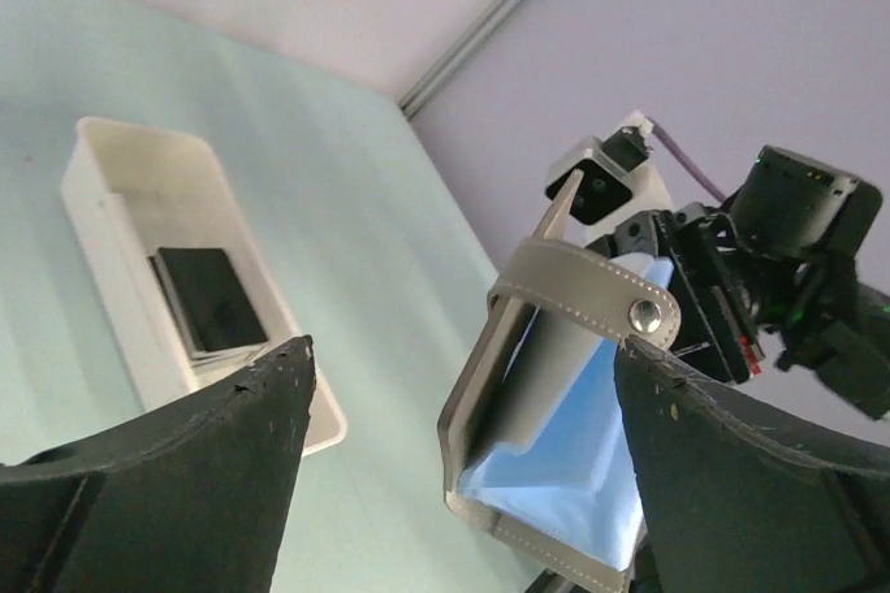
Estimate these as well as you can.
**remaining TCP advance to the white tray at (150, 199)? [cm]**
About 25.8 cm, forward only.

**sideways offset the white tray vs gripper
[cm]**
Just about 25.5 cm to the left.

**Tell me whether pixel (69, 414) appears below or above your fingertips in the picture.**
In the picture, pixel (69, 414) is below the fingertips.

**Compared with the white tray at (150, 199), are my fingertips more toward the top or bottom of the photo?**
The fingertips are closer to the bottom edge than the white tray at (150, 199).

